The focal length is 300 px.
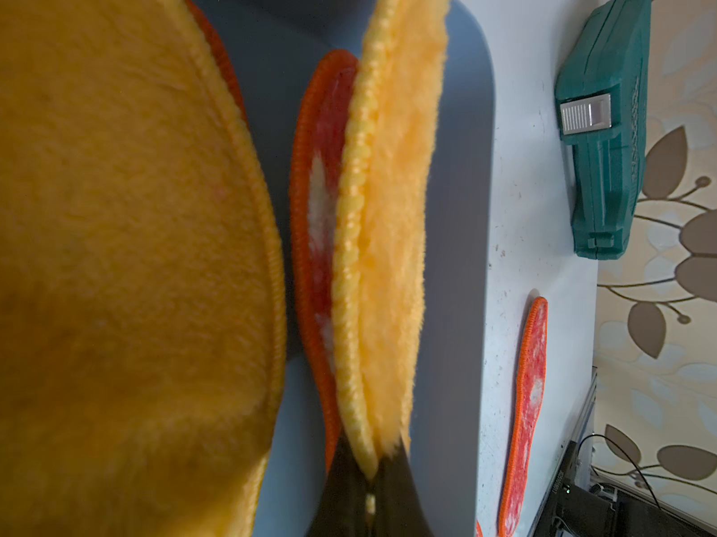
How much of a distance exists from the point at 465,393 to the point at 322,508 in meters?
0.12

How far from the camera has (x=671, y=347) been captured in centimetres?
55.5

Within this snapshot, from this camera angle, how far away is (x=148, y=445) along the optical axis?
71 millimetres

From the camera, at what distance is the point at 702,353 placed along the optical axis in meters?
0.52

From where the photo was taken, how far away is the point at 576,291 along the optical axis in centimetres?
44.7

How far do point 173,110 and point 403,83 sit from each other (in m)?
0.05

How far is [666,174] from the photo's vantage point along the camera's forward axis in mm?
501

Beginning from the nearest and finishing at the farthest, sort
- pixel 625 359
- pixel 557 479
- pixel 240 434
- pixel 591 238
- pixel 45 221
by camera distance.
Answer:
pixel 45 221, pixel 240 434, pixel 591 238, pixel 557 479, pixel 625 359

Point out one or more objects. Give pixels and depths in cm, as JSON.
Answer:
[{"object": "red insole", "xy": [318, 209], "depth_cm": 10.1}]

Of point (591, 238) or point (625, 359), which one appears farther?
point (625, 359)

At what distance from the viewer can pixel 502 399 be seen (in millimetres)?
281

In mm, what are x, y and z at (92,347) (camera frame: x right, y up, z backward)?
(-55, -15, -64)

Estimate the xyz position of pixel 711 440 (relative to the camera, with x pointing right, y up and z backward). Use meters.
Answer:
(0.676, -0.308, -0.546)

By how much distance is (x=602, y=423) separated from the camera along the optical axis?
680 mm

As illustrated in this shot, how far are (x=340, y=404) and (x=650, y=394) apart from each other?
2.737 feet

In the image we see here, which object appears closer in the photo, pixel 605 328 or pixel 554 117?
pixel 554 117

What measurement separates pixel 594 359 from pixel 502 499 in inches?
20.56

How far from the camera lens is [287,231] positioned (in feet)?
0.36
